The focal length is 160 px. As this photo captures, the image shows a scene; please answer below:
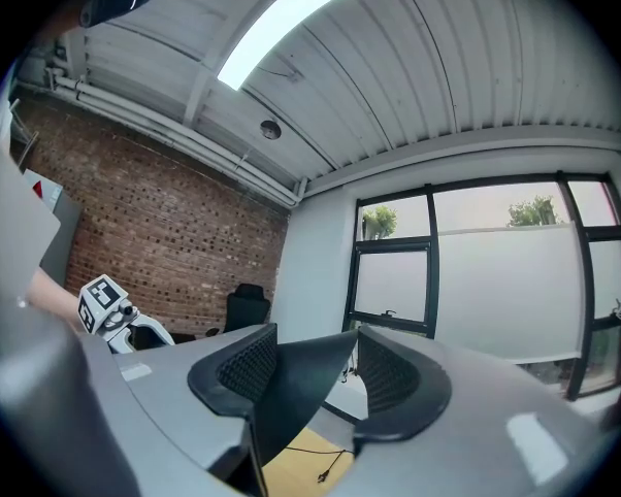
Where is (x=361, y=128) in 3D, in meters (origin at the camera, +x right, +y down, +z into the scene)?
(0.521, -1.253, 1.358)

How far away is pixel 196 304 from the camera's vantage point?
1.560 m

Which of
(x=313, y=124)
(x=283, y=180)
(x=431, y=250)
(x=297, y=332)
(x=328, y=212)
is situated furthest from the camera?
(x=283, y=180)

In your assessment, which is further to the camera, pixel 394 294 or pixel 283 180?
pixel 283 180

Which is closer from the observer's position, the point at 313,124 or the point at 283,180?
the point at 313,124

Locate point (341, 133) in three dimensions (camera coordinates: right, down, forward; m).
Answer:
(0.334, -1.253, 1.472)

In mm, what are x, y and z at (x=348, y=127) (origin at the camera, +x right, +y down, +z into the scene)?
(385, -1269, 1382)

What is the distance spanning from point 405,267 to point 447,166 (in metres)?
1.122

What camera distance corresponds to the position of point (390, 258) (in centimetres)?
159.5

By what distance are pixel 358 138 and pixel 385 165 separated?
418 millimetres

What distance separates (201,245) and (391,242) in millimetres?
2192

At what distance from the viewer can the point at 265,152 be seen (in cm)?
190.8

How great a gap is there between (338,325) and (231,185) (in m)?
2.268

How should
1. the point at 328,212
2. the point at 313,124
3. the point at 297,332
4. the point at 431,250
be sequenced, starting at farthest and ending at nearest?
the point at 328,212 > the point at 297,332 > the point at 313,124 > the point at 431,250

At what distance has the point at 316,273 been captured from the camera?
1868mm

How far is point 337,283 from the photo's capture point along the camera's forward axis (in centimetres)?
164.7

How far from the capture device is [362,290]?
170.4 centimetres

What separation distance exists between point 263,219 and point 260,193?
0.403 metres

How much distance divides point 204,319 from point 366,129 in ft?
9.237

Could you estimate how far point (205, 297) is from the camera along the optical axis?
1.649 m

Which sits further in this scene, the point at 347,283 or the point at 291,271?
the point at 291,271

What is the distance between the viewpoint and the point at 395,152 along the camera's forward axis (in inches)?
56.80

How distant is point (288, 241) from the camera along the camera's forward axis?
8.135ft
